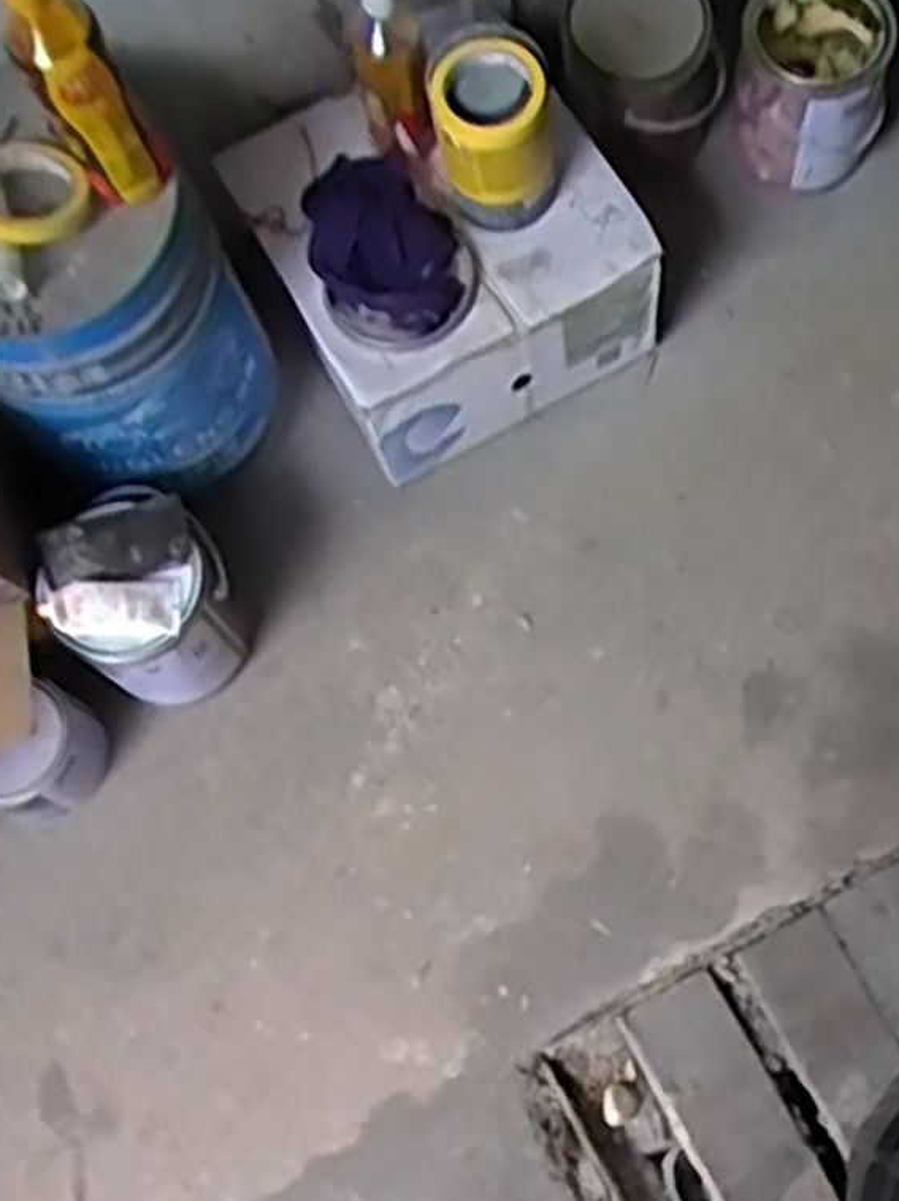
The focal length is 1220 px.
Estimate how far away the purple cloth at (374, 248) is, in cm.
114.3
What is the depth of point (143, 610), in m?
1.042
